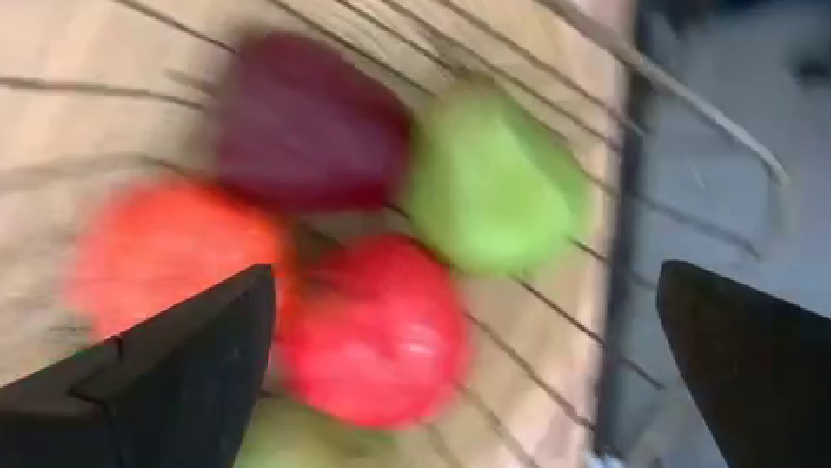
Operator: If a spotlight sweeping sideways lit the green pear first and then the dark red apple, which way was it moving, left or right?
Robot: left
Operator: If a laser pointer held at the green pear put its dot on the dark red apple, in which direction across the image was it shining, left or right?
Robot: left
